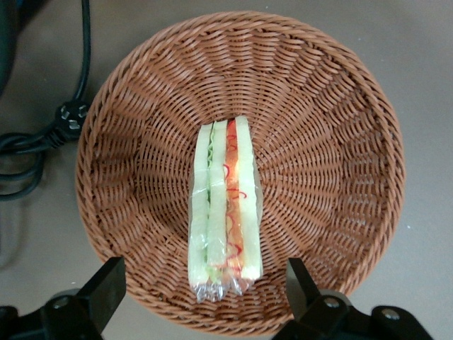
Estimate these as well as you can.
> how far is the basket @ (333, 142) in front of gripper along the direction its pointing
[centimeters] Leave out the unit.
12.9
